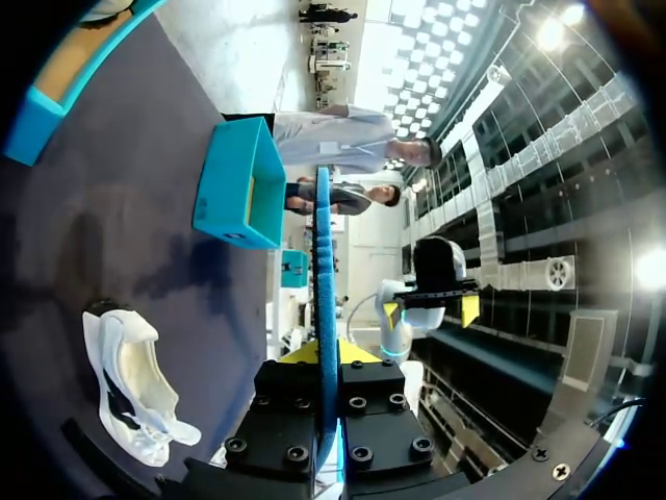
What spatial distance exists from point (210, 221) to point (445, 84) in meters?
6.912

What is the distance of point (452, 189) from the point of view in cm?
549.6

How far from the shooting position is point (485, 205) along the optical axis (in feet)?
13.002

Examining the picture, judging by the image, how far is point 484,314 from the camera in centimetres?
418.9

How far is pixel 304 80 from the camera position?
4582 millimetres

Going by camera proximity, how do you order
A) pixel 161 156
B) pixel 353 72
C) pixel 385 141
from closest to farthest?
pixel 161 156
pixel 385 141
pixel 353 72

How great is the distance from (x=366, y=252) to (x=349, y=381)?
721.2 centimetres

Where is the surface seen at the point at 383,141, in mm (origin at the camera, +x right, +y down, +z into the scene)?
(309, -673, 1153)

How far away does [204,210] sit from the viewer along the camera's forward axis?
0.436 metres

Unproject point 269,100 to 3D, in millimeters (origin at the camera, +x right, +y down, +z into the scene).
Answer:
(-1006, -2504, 2827)

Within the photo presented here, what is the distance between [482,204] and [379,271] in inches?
158.14

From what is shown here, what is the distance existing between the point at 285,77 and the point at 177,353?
4.722 metres

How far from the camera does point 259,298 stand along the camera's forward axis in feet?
3.148

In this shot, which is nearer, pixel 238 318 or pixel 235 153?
pixel 235 153

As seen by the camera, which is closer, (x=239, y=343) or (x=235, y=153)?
(x=235, y=153)

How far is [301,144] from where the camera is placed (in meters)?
1.126

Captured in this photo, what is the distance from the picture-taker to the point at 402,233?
7.254m
